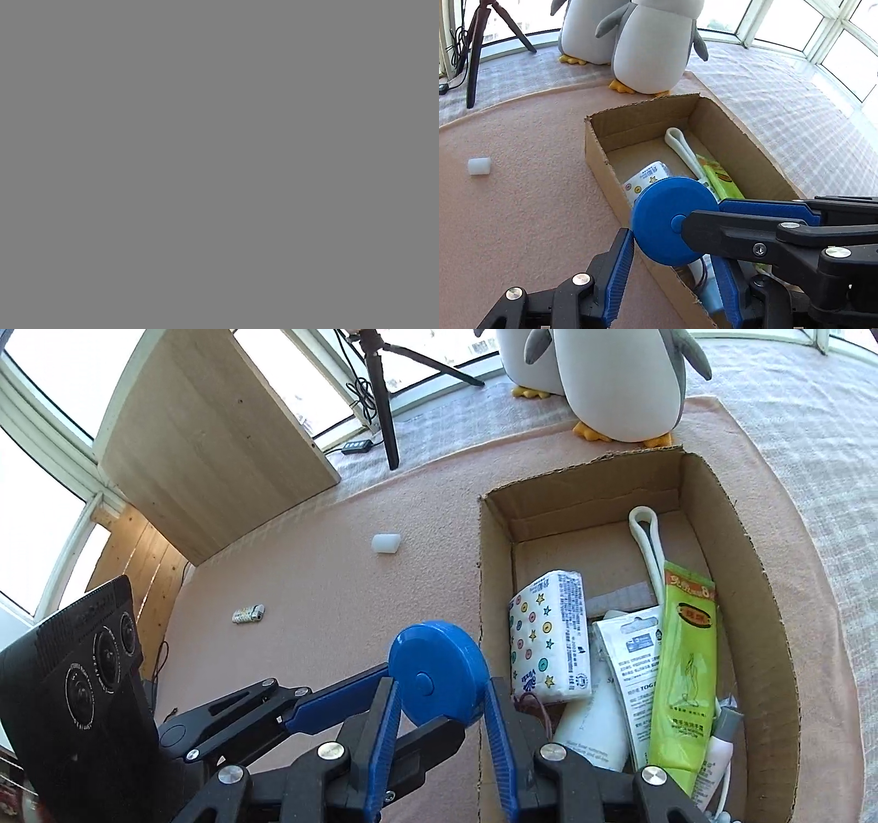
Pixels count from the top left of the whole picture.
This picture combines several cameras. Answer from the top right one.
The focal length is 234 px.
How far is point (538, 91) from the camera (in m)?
0.318
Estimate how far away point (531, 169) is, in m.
0.237
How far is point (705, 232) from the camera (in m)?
0.096
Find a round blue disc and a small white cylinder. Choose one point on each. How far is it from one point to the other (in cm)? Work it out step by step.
Round blue disc: pixel (667, 219), depth ≈ 11.9 cm
Small white cylinder: pixel (480, 165), depth ≈ 20.5 cm
Gap across the image ≈ 22.4 cm
Depth gap = 20.5 - 11.9 = 8.6 cm
Straight-line distance = √(gap across the image² + depth gap²) = √(22.4² + 8.6²) = 24.0 cm
